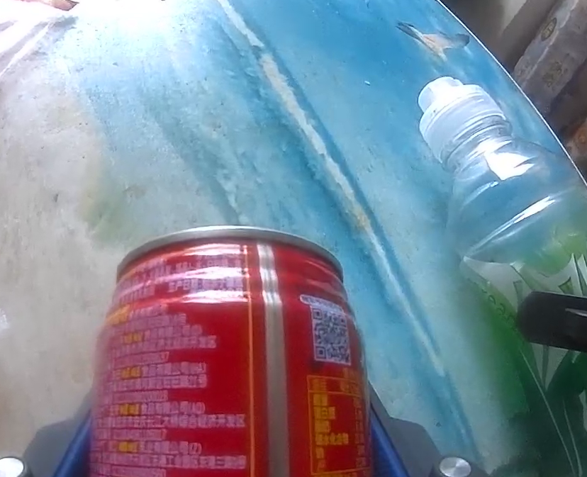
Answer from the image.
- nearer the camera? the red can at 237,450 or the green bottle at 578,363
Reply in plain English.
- Between the red can at 237,450 and the green bottle at 578,363, the one closer to the camera is the red can.
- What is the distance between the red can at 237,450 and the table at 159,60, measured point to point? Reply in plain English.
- Measured point to point, the red can at 237,450 and the table at 159,60 are 18.4 cm apart.
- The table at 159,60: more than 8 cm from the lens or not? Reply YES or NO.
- YES
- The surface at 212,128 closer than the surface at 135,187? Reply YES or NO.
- NO
